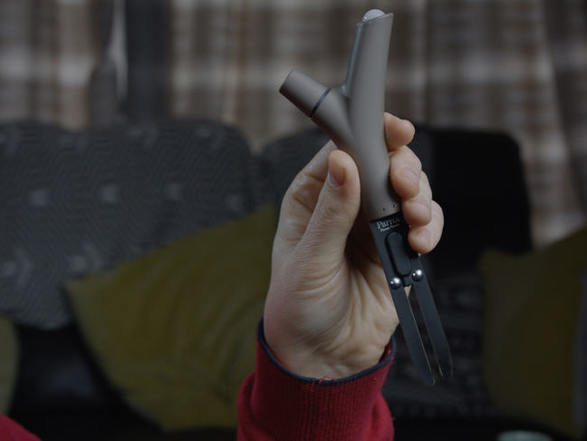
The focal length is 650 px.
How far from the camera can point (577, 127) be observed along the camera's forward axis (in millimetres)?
1729

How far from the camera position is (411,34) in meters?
1.75

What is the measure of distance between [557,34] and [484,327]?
0.90 m

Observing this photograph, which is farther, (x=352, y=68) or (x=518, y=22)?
(x=518, y=22)

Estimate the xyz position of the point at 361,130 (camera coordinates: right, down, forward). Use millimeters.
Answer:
(32, -42, 306)

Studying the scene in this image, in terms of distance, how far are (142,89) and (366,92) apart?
66.4 inches

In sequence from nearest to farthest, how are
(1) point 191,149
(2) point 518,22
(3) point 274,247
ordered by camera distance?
(3) point 274,247, (1) point 191,149, (2) point 518,22

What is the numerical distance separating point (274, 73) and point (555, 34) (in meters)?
0.76

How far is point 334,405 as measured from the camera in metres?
0.45

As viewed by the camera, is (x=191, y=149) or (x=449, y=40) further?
(x=449, y=40)

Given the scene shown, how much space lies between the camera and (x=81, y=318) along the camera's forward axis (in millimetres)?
1258

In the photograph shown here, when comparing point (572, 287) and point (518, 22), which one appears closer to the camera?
point (572, 287)

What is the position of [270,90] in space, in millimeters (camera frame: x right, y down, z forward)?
(-66, -370, 1865)

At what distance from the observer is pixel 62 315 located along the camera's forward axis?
4.25ft

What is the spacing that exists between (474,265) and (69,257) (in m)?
0.81

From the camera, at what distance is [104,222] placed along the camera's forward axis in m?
1.32

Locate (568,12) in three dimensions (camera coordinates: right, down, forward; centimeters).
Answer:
(72, -54, 171)

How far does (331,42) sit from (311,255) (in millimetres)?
1498

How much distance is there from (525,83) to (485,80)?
0.35 ft

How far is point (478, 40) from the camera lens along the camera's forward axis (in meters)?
1.75

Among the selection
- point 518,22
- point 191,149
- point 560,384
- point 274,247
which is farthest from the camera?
point 518,22

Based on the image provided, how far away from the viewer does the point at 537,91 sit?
174cm

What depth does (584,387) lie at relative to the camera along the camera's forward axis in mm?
1100
